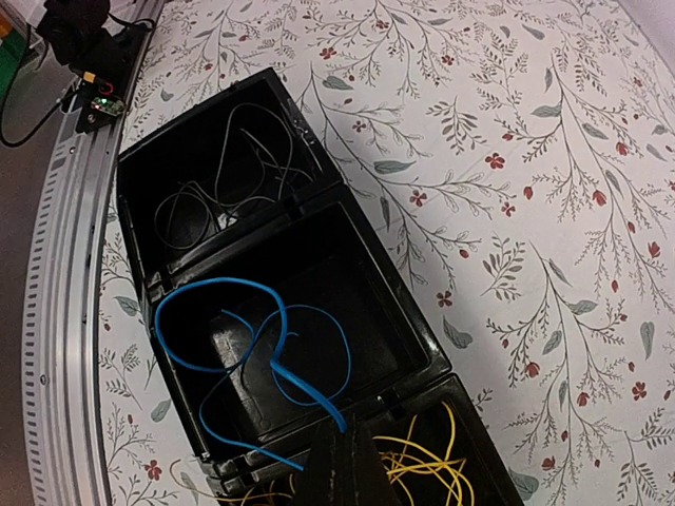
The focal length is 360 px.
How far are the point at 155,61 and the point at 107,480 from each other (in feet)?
1.59

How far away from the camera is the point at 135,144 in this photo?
0.24m

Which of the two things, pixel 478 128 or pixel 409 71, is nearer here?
pixel 478 128

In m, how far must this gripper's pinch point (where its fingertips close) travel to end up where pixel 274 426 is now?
0.17

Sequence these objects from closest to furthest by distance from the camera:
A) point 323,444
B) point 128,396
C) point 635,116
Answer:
1. point 323,444
2. point 128,396
3. point 635,116

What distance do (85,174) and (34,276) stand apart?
5.33 inches

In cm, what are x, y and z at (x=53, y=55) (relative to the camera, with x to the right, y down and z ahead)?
(-54.3, -37.1, 46.2)

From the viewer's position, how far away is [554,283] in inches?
9.73

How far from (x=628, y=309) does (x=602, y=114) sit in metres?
0.20

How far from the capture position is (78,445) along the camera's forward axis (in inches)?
9.80

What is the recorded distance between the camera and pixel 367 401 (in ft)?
0.55

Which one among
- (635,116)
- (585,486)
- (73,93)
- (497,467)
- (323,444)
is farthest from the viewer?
(73,93)

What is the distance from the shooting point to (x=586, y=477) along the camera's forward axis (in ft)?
0.64

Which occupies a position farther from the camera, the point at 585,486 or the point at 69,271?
the point at 69,271

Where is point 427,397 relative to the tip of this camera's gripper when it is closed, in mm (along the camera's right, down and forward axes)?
(43, 21, 71)

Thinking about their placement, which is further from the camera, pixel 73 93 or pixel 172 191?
pixel 73 93

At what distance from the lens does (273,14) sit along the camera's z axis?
382 millimetres

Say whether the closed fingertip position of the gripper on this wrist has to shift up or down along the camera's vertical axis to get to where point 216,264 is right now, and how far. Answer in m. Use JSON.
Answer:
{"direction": "up", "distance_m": 0.044}

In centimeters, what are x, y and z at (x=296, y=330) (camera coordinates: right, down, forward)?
(-3.1, 5.9, 25.9)

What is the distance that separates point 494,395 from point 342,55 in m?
0.35

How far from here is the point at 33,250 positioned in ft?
1.06

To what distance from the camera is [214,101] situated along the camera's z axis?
0.790 feet

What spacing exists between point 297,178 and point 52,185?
0.33 m

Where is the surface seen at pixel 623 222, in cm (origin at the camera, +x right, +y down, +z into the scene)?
(25.5, -2.4, 25.2)

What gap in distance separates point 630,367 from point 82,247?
52.5cm

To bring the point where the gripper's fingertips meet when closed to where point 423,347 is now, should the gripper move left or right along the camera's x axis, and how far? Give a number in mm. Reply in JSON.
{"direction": "right", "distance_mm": 41}

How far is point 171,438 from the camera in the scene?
0.25 m
